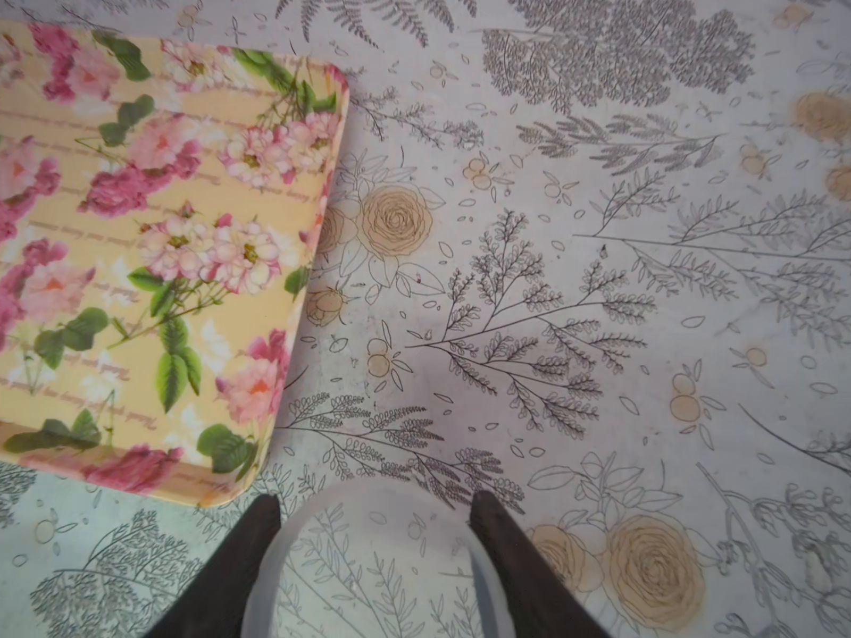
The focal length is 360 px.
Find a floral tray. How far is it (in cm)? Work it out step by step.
Pixel: (100, 176)
Edge pixels: (50, 470), (113, 33)
Size in pixels = sqrt((113 - 50)**2 + (470 - 33)**2) = 442 px
Physical size ~ 22.3 cm
Distance from the camera = focal length * physical size / size in pixels = 360 * 22.3 / 442 = 18.2 cm
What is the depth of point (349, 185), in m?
0.196
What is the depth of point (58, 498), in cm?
16.3
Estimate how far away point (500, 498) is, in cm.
15.6
